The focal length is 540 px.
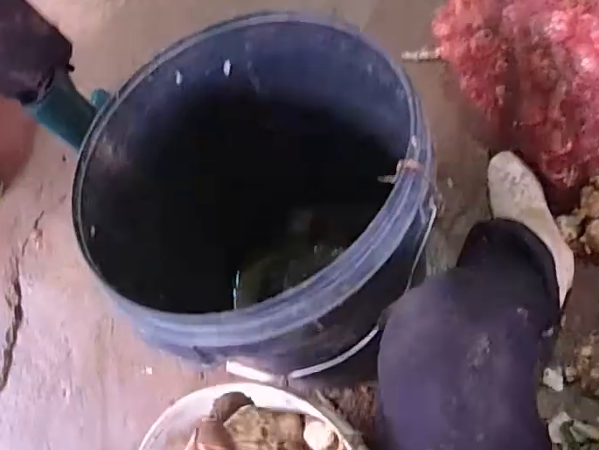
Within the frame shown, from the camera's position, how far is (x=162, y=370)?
88.2 centimetres

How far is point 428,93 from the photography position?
3.171 feet

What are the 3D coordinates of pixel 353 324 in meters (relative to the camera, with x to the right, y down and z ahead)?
(0.053, 0.100, 0.539)

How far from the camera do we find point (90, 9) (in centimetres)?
142.8

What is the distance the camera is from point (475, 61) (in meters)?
0.794

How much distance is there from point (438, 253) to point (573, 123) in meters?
0.310

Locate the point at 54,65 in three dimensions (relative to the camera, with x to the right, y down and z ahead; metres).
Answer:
(-0.447, -0.280, 0.876)

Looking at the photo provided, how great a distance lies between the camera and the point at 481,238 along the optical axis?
1.869 ft

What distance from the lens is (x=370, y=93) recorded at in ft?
1.992

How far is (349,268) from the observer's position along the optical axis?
41.6cm

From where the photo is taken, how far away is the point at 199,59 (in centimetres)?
63.2

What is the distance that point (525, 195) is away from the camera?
0.741 m

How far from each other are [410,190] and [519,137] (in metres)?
0.395

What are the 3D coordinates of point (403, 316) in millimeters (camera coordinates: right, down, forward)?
(76, 68, 391)
